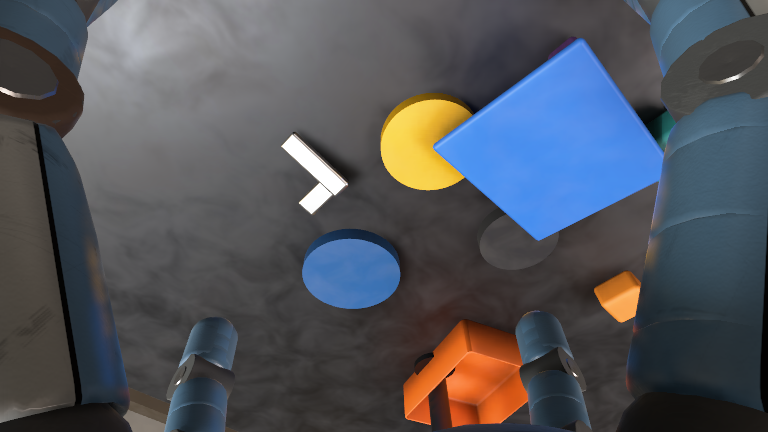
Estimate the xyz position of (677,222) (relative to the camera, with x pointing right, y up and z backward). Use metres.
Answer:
(0.042, -0.001, -0.065)

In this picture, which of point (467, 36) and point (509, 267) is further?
point (509, 267)

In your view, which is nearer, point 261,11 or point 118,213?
point 261,11

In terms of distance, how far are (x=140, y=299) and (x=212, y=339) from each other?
1.476 feet

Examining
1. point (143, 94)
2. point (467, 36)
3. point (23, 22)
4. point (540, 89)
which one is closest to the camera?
point (23, 22)

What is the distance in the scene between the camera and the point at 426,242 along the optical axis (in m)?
0.527

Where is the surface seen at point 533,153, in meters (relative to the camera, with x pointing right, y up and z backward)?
(0.136, 0.057, -0.409)

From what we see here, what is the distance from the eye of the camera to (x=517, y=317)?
2.005 feet

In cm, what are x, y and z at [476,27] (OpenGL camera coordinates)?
(7.8, 16.0, -38.2)

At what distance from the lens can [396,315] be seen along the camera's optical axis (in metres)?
0.605

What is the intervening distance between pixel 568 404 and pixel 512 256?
1.193 ft

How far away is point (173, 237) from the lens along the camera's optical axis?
0.517 m

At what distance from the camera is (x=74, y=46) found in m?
0.090

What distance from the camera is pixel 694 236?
6.0cm

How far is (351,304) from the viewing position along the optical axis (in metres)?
0.564

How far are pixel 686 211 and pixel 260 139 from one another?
1.378 ft

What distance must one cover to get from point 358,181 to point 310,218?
7.4 centimetres

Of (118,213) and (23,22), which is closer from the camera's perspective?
(23,22)

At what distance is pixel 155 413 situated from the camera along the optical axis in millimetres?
2112

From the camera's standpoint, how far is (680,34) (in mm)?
87

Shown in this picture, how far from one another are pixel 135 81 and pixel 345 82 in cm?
18.9

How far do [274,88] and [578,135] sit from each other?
0.275 meters

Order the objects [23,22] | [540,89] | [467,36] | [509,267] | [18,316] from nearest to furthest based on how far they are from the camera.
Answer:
1. [18,316]
2. [23,22]
3. [540,89]
4. [467,36]
5. [509,267]
